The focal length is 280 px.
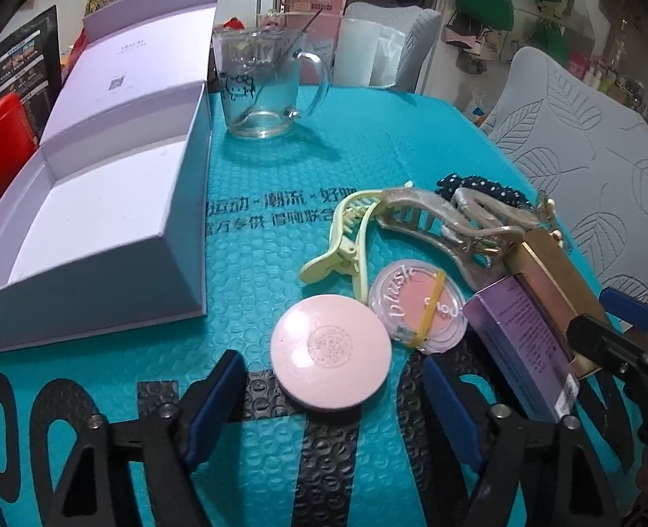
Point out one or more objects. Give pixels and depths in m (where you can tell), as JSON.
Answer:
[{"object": "teal mat", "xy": [261, 255], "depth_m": 0.155}, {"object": "pink round compact", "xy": [330, 352], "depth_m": 0.104}, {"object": "clear blush pot", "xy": [418, 311]}, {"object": "white box", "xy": [108, 264], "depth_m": 0.084}]

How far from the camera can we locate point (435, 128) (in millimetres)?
290

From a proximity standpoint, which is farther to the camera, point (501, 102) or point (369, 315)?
point (501, 102)

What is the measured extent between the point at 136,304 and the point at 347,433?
0.368 ft

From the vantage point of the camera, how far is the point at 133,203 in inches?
6.88

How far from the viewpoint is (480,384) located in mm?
117

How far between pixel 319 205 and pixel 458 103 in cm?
207.1

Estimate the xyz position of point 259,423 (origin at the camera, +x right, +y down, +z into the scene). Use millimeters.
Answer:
(-28, 68, 101)

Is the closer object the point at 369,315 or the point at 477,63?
the point at 369,315

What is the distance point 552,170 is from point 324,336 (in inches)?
15.78

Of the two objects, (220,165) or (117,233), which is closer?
(117,233)

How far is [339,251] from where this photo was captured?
0.137 m

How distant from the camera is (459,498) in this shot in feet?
0.265

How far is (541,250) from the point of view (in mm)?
131

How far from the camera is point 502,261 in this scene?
0.487ft

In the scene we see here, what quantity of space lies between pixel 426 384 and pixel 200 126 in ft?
0.723

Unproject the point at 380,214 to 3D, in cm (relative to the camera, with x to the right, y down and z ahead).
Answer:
(3.5, -3.1, 16.9)

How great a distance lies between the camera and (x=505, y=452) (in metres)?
0.047
